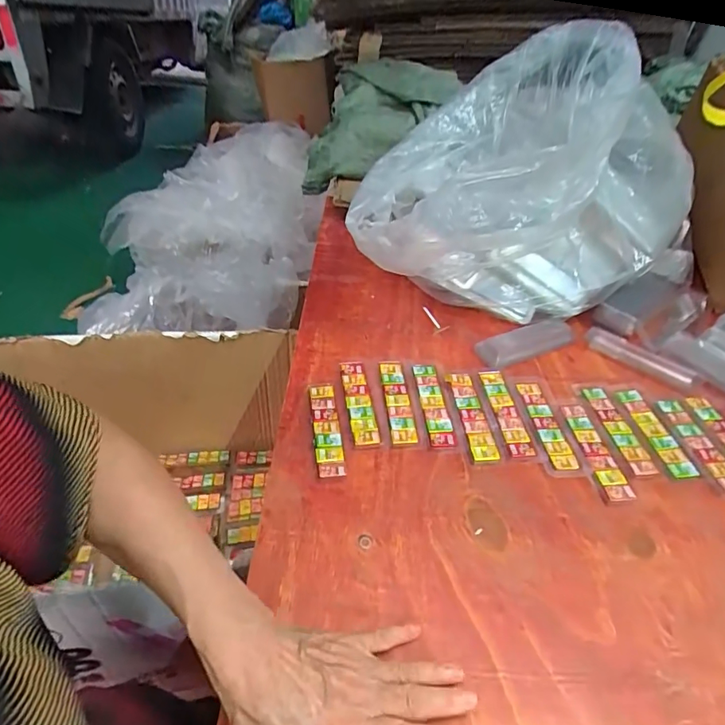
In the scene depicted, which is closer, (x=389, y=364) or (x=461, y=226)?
(x=461, y=226)

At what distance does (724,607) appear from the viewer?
1.194 ft

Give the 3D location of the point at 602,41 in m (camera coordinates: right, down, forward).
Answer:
(0.292, -0.389, 0.577)

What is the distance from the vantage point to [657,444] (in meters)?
0.48

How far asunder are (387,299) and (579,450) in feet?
1.05

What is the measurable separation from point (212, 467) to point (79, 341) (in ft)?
0.95

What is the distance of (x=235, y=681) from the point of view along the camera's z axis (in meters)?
0.27

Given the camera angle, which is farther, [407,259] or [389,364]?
[389,364]

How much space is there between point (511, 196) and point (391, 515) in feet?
1.09

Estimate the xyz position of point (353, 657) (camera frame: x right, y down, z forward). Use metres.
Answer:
(-0.006, 0.189, 0.304)

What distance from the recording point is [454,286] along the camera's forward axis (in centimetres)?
63.2

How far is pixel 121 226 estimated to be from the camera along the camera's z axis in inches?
60.23

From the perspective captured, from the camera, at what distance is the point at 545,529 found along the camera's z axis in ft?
1.34

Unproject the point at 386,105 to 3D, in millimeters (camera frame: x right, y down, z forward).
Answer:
(51, -544, 1011)

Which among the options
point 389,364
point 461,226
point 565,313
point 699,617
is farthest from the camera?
point 565,313

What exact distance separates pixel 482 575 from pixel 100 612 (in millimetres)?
344

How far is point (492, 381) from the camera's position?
21.24 inches

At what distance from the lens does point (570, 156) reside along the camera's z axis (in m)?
0.49

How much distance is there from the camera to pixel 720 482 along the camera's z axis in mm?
447

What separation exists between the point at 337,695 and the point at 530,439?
0.960 feet

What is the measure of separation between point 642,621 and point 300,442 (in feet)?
1.04

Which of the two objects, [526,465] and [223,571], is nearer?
[223,571]

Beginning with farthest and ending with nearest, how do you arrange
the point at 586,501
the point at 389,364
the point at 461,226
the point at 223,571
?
the point at 389,364
the point at 461,226
the point at 586,501
the point at 223,571
